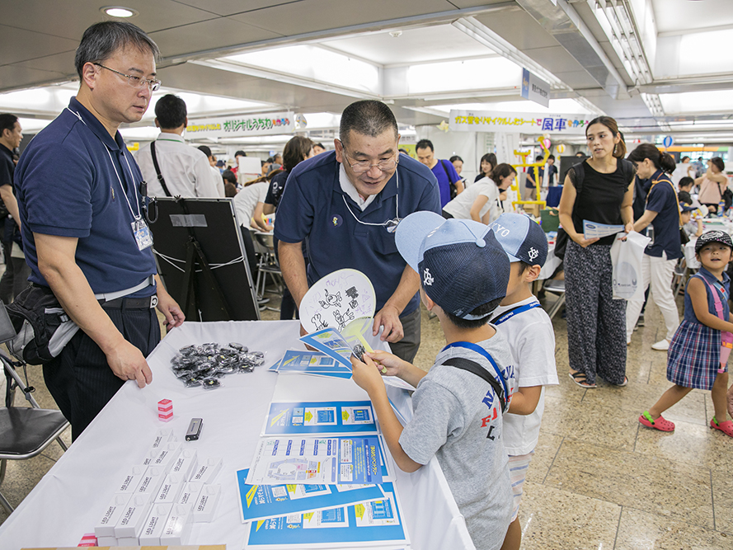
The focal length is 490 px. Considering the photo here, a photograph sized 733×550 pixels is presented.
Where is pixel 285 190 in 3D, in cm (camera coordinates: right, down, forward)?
(-31, -32, 184)

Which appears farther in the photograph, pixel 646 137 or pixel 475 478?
pixel 646 137

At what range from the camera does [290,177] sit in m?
1.83

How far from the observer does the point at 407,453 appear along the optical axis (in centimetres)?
96

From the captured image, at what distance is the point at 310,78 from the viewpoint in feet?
22.9

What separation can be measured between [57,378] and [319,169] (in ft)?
3.57

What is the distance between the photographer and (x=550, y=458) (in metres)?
2.47

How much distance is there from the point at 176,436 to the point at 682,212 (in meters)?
6.39

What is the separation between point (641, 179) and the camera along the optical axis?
171 inches

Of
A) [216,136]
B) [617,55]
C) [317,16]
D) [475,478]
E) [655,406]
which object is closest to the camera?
[475,478]

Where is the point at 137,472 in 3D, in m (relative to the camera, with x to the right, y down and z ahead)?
(-0.48, 0.41, 1.00)

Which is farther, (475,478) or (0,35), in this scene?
(0,35)

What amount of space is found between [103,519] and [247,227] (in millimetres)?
3944

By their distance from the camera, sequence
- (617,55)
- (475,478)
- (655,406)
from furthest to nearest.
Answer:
(617,55)
(655,406)
(475,478)

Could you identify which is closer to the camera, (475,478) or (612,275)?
(475,478)

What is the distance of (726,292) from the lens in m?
2.60

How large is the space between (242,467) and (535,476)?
5.69 ft

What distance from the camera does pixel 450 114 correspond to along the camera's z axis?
24.2ft

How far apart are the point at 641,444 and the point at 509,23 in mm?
3523

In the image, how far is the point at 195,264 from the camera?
2820 mm

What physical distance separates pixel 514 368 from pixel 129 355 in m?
1.06

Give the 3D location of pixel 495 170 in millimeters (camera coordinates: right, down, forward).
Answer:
(1282, -1046, 4891)

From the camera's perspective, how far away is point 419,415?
3.15 feet
